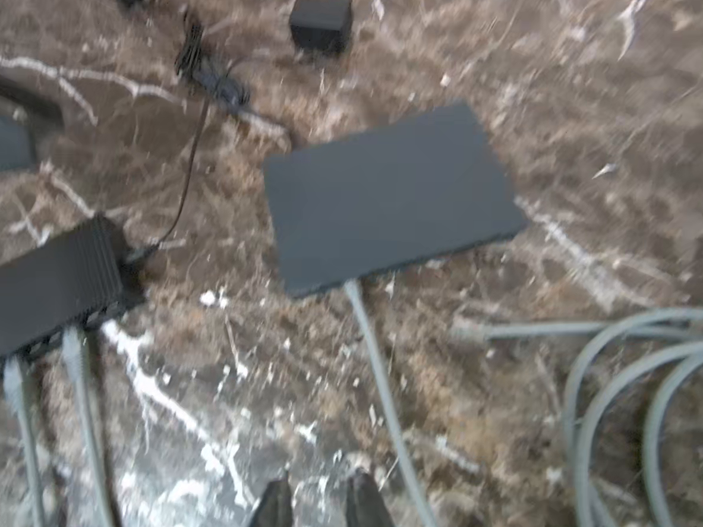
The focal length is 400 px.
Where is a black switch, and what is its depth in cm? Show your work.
Pixel: (322, 13)
Opposite edges: (289, 19), (351, 27)
Span in the image = √((351 - 289)² + (27 - 19)²) = 63 px
Actual span ≈ 5.4 cm
Depth = focal length × actual span / span in the image = 400 × 5.4 / 63 = 34.3 cm
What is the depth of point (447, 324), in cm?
25.9
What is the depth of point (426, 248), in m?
0.253
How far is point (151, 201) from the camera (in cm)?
32.5
